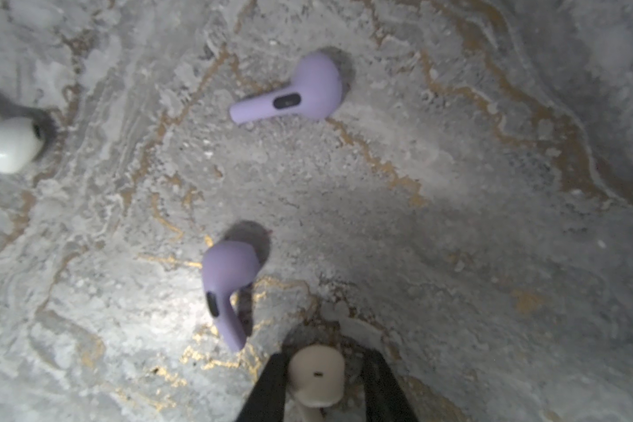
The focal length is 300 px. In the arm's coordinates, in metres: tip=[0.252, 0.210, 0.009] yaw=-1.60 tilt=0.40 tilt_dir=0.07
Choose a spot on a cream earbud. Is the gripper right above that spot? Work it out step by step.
Cream earbud: pixel (315, 368)
Spot straight below the gripper: (321, 370)
Offset right in the image ~ -0.001 m
Offset up in the image ~ 0.004 m
Image right, in the arm's axes = (cos(yaw), sin(yaw)) = (cos(-1.60), sin(-1.60)) = (-0.029, -1.000)
Image up, in the arm's axes = (-sin(yaw), cos(yaw)) = (1.000, -0.029)
Move = offset right * image right + offset up * image up = -0.001 * (-0.029, -1.000) + 0.004 * (1.000, -0.029) = (0.004, 0.001) m
Target = tip + move = (0.252, 0.210) + (0.004, 0.001) = (0.256, 0.211) m
Distance to move = sqrt(0.004**2 + 0.001**2) = 0.004 m
Lined up (within 0.02 m)? 0.004 < 0.02, so yes
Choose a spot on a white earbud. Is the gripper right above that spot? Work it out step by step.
White earbud: pixel (1, 144)
Spot straight below the gripper: (321, 370)
Offset right in the image ~ -0.088 m
Offset up in the image ~ 0.066 m
Image right, in the arm's axes = (cos(yaw), sin(yaw)) = (cos(-1.60), sin(-1.60)) = (-0.029, -1.000)
Image up, in the arm's axes = (-sin(yaw), cos(yaw)) = (1.000, -0.029)
Move = offset right * image right + offset up * image up = -0.088 * (-0.029, -1.000) + 0.066 * (1.000, -0.029) = (0.069, 0.086) m
Target = tip + move = (0.252, 0.210) + (0.069, 0.086) = (0.321, 0.296) m
Distance to move = sqrt(0.069**2 + 0.086**2) = 0.110 m
Lined up (within 0.02 m)? 0.110 >= 0.02, so no
